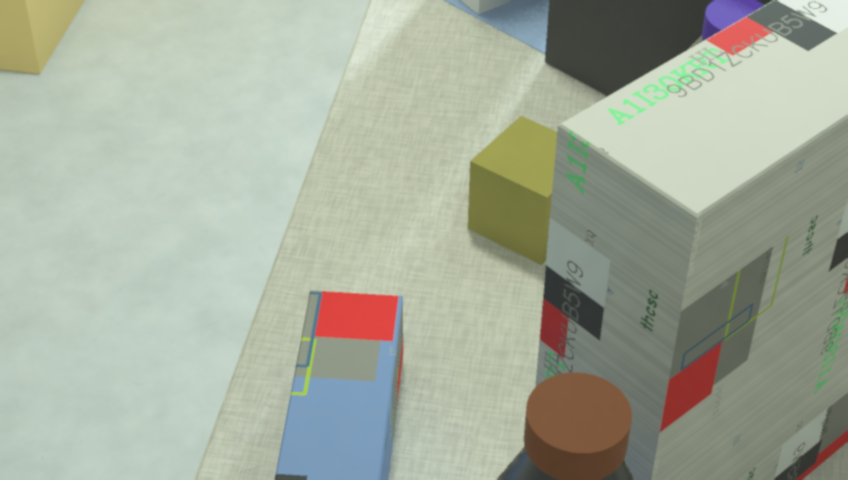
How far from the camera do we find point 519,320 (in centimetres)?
69.1

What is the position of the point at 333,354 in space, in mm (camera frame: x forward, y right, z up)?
(622, -37, -47)

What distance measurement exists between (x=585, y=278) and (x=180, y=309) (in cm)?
141.7

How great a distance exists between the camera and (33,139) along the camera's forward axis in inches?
82.57

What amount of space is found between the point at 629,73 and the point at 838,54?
307 millimetres

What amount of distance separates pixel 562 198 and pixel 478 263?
24.4 cm

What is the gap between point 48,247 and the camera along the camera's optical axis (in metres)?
1.938

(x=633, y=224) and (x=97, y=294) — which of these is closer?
(x=633, y=224)

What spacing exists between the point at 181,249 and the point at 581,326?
4.857 ft

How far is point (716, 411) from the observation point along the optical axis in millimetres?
519

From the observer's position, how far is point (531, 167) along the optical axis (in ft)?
2.310

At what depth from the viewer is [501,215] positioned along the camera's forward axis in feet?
2.347

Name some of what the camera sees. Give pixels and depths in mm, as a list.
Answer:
- cube (514, 189): 699 mm

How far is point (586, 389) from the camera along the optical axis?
43.5 cm

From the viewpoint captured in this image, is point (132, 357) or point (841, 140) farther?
point (132, 357)

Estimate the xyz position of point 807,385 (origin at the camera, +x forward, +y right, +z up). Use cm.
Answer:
(56.8, 14.4, -5.4)

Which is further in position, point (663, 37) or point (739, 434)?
point (663, 37)

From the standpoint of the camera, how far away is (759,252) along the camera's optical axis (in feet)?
1.552
